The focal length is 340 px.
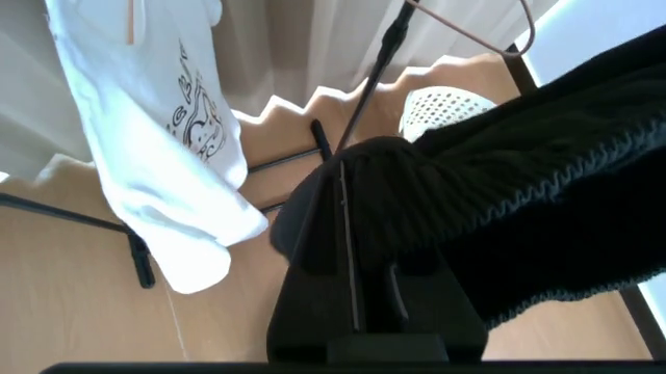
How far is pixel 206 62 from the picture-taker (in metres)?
0.574

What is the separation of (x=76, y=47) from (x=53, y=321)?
3.780 feet

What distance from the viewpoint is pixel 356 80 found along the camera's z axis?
4.301 feet

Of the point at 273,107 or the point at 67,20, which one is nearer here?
the point at 67,20

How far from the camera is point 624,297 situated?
1377 millimetres

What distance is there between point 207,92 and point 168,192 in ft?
0.811

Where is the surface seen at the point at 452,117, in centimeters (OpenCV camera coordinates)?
(42.3, -24.5, 117.2)

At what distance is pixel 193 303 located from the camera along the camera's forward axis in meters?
1.117

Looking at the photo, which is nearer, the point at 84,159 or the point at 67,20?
the point at 67,20

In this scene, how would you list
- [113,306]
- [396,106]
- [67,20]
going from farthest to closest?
1. [396,106]
2. [113,306]
3. [67,20]

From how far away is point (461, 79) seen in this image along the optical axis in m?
1.473

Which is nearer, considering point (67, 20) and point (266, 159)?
point (67, 20)

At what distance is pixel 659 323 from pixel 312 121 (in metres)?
1.558

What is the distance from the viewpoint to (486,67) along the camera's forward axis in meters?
1.519

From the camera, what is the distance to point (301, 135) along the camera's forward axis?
4.405 ft

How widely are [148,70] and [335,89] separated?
104.5 cm

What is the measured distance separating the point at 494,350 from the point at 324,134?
3.490 feet

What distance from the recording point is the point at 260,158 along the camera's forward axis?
129.0cm

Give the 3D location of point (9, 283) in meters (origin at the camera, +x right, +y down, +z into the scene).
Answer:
(-1.014, 0.302, 1.040)

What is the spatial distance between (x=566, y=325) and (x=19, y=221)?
204.1cm

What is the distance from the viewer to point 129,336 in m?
1.059

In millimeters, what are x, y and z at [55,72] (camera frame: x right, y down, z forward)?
(-606, -254, 724)

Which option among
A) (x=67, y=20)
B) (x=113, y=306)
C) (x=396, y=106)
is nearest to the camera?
(x=67, y=20)
